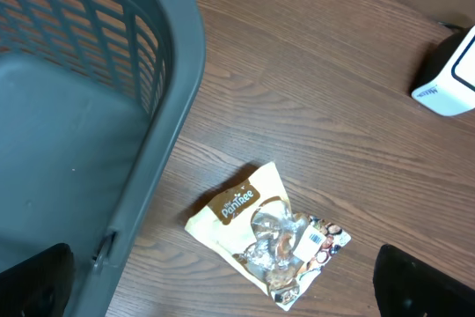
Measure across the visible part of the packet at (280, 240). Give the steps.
Real span ≈ 19.4 cm
Opposite edges: (225, 192), (318, 274)
Span in pixels = √((318 - 225)² + (274 - 192)²) = 124 px
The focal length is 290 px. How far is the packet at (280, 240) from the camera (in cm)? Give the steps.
Distance from the camera = focal length · real span / span in pixels = 290 · 19.4 / 124 = 45.4 cm
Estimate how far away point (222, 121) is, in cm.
44.6
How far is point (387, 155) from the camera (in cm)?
49.0
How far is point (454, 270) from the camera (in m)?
0.497
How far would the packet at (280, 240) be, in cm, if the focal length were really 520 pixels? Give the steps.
Distance from the camera = focal length · real span / span in pixels = 520 · 19.4 / 124 = 81.4 cm
